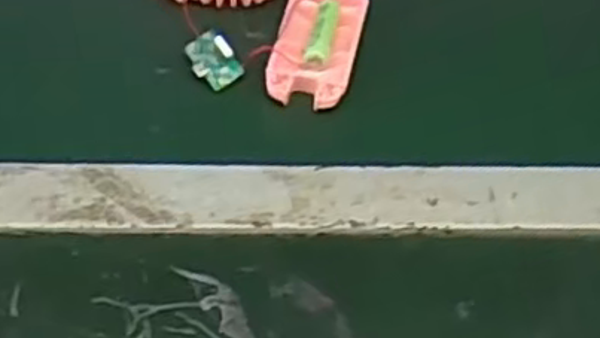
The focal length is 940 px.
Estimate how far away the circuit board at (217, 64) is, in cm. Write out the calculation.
Edge pixels: (197, 35), (232, 85)
Physical size ≈ 3.3 cm
Size in the image = √((232 − 197)² + (85 − 35)²) = 61 px
Distance = focal length × physical size ÷ size in the image = 940 × 3.3 ÷ 61 = 50.9 cm
